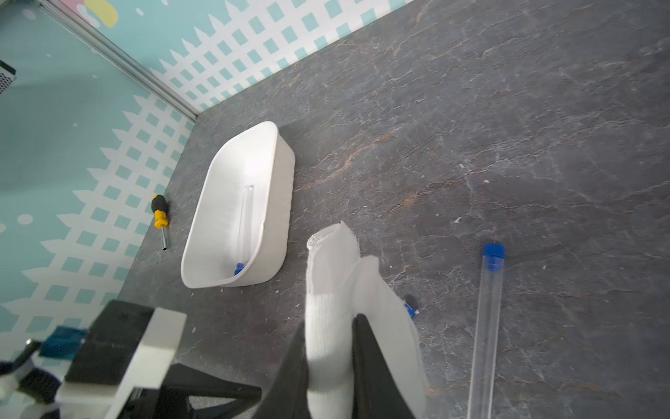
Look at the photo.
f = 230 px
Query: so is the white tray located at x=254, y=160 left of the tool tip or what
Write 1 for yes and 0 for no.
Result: 1
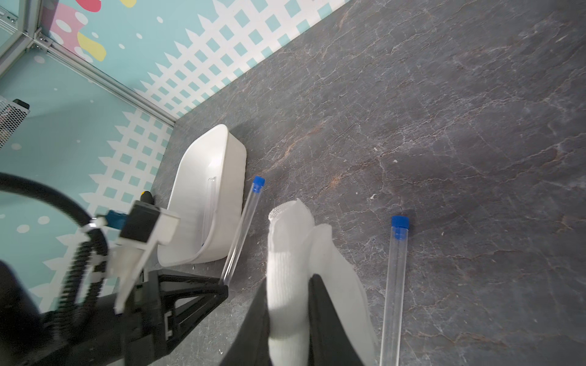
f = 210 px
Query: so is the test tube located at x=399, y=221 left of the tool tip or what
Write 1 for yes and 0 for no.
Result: 0
